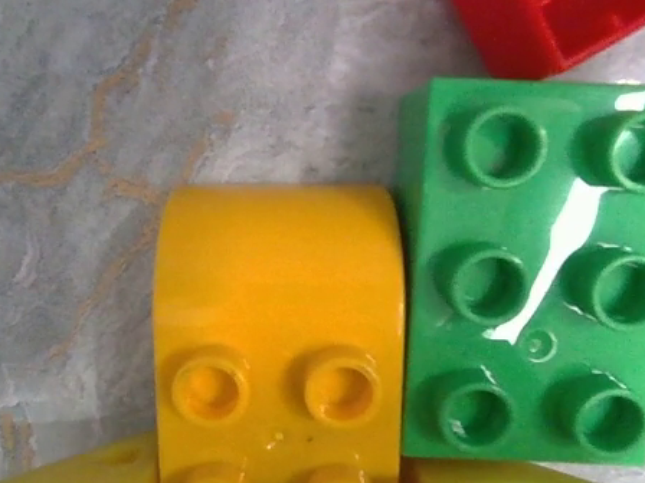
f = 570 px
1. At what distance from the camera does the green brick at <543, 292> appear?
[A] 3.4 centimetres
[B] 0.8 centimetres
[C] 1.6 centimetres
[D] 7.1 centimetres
D
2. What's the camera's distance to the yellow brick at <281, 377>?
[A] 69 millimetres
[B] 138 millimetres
A
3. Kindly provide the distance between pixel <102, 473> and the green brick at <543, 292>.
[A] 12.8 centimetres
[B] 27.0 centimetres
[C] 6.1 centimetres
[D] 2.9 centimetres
C
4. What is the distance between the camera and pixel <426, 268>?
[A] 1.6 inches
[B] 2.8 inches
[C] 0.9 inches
B
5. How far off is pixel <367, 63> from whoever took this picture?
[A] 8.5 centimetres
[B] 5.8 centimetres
A
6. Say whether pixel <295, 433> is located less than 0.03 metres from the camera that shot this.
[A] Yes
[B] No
B
